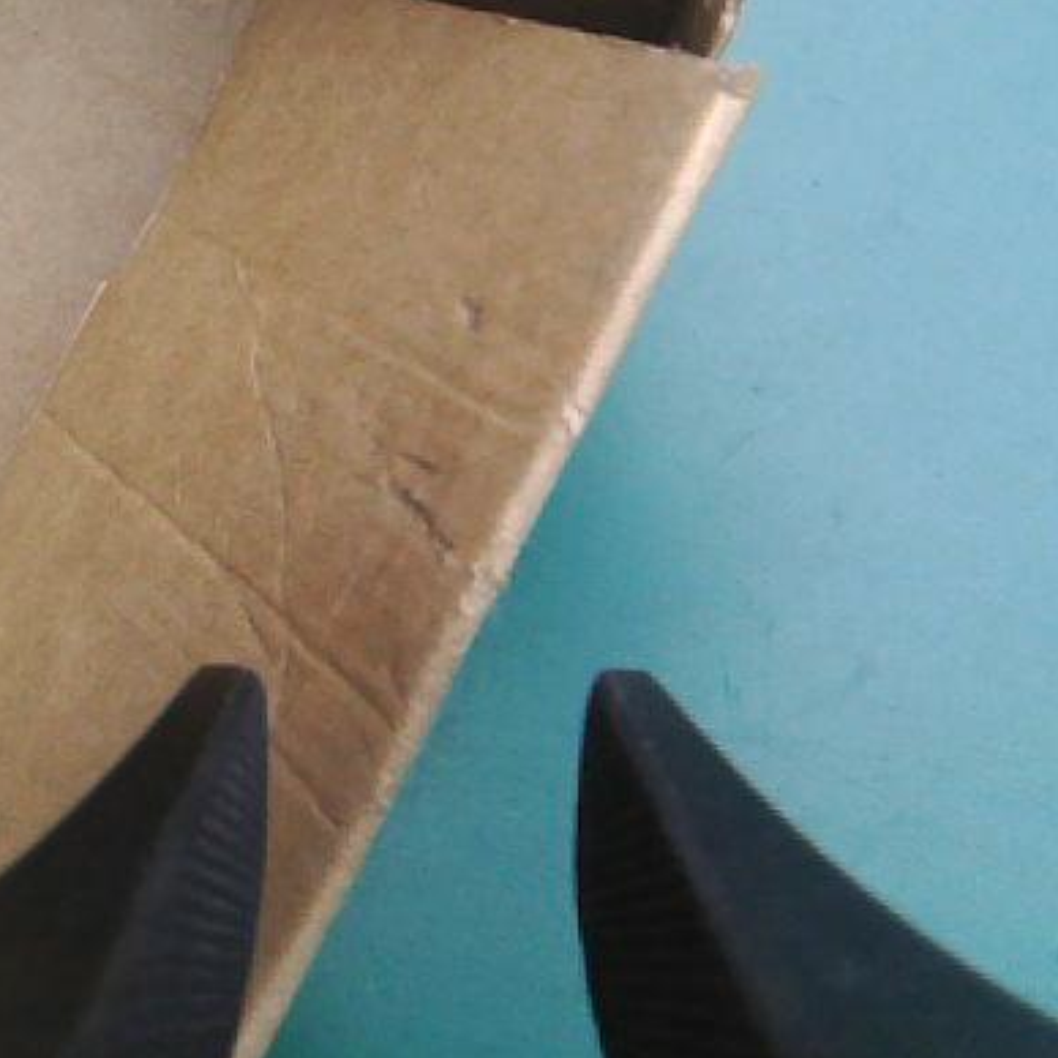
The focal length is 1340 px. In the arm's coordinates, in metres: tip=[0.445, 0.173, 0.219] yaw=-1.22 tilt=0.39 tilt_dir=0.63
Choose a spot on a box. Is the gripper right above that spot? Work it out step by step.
Box: at (102, 244)
Where the gripper would land: (433, 733)
Offset right in the image ≈ -0.073 m
Offset up in the image ≈ 0.064 m
Image right, in the arm's axes = (cos(yaw), sin(yaw)) = (cos(-1.22), sin(-1.22)) = (0.344, -0.939)
Image up, in the arm's axes = (-sin(yaw), cos(yaw)) = (0.939, 0.344)
Move = offset right × image right + offset up × image up = -0.073 × (0.344, -0.939) + 0.064 × (0.939, 0.344) = (0.035, 0.091) m
Target = tip + move = (0.445, 0.173) + (0.035, 0.091) = (0.480, 0.264) m
Length of the move = √(0.035² + 0.091²) = 0.097 m
Lined up (within 0.02 m)? 0.097 ≥ 0.02, so no
